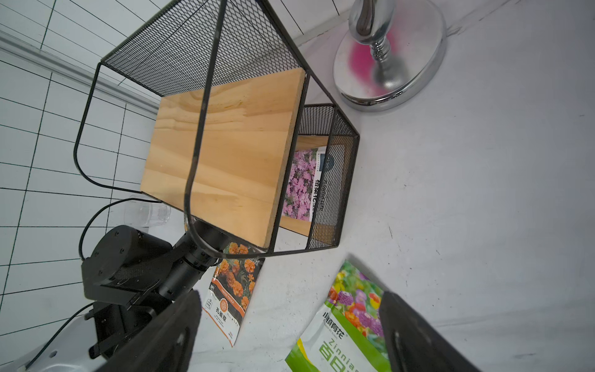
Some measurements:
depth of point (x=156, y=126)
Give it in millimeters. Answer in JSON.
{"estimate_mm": 346}
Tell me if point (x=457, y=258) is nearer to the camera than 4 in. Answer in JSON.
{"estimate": false}
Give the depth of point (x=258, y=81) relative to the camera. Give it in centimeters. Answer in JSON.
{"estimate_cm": 21.1}
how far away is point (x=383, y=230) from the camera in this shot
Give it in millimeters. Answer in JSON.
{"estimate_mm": 278}
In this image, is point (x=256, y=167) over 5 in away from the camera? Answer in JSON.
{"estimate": true}
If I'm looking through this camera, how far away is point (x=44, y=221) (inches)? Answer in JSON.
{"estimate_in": 21.0}
